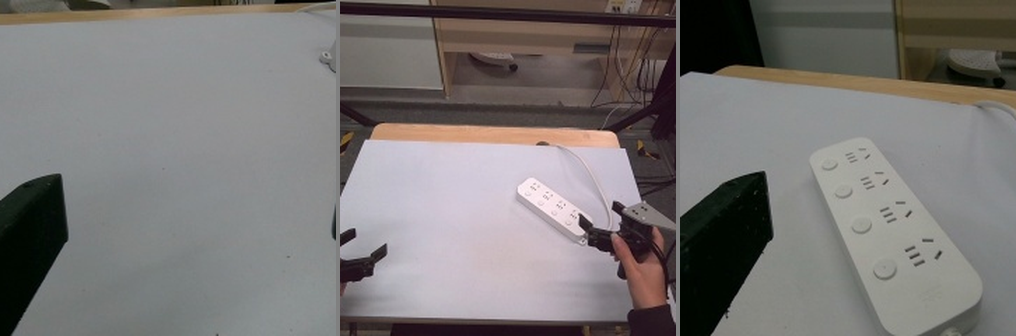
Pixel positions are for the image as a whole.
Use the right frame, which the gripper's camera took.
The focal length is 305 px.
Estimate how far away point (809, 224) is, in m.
0.275
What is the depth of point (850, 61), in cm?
154.3
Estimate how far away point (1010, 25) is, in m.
1.259
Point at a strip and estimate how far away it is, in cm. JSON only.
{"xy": [892, 231], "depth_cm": 22.0}
